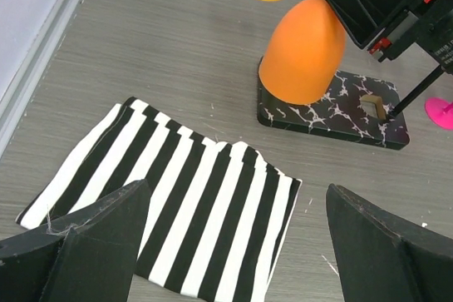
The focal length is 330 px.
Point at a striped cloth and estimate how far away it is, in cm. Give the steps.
Position in the image: (222, 204)
Opposite edges: (136, 273), (194, 131)
Apparent size = √((194 - 136)² + (273 - 131)²) = 153 px
Real size ≈ 20.1 cm
Depth = focal length × real size / apparent size = 330 × 20.1 / 153 = 43.4 cm
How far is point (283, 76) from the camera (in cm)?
32.9
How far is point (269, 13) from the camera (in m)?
0.649
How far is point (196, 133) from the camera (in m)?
0.467
